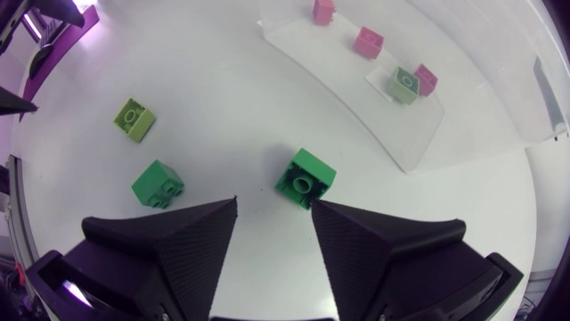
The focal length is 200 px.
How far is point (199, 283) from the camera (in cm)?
6.4
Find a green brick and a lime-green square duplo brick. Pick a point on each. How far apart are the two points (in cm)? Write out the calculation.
Green brick: at (307, 177), depth: about 13.9 cm
Lime-green square duplo brick: at (135, 119), depth: about 15.6 cm
Gap in the image plane: about 16.2 cm
Depth gap = 15.6 - 13.9 = 1.7 cm
Distance = sqrt(gap in the image plane^2 + depth gap^2) = sqrt(16.2^2 + 1.7^2) = 16.3 cm
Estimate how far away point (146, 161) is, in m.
0.162
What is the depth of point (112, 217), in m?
0.141
